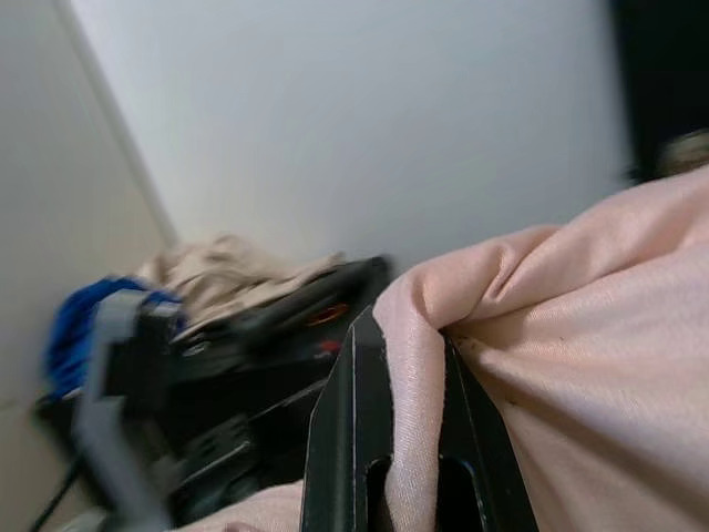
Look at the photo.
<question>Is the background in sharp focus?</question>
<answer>No, the background is blurry.</answer>
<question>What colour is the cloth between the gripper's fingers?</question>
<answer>Light pink</answer>
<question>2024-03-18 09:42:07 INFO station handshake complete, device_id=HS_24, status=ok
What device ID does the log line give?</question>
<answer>HS_24</answer>
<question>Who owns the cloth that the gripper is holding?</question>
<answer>I can't tell from the photo who owns it.</answer>
<question>Taking depth into account, what's the distance between the pinched cloth at (415, 320) and the spot at pixel (468, 448)? Roughly is fine. Say it as you would aloud.</question>
<answer>two centimetres</answer>
